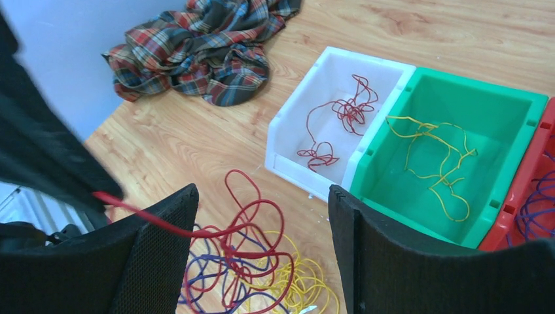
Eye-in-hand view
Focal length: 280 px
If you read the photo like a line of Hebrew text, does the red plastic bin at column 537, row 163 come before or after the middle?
Before.
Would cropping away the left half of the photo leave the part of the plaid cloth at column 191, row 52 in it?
No.
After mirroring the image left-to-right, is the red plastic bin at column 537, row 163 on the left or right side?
Left.
